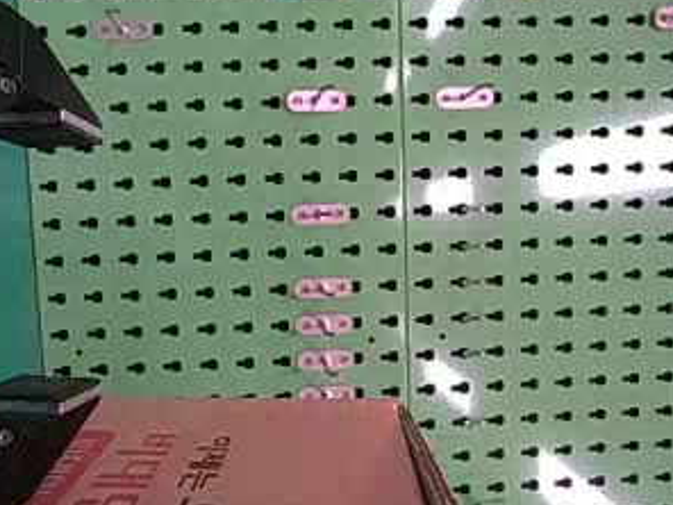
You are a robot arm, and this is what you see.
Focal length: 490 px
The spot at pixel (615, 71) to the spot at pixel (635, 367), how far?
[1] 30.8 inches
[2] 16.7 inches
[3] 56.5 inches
2
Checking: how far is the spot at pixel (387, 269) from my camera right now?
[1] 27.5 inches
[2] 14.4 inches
1
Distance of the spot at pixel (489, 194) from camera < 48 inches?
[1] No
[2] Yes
2
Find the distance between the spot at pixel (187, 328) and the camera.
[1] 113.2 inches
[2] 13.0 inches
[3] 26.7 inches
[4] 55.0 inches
3
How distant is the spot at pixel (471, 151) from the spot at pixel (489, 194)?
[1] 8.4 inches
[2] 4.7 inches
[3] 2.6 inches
3
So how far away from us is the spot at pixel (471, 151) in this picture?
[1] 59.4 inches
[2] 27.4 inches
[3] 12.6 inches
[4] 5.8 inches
2
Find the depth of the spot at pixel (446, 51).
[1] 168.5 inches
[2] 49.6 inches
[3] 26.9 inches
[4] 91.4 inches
3
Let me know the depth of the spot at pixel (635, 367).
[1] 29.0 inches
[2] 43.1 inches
1
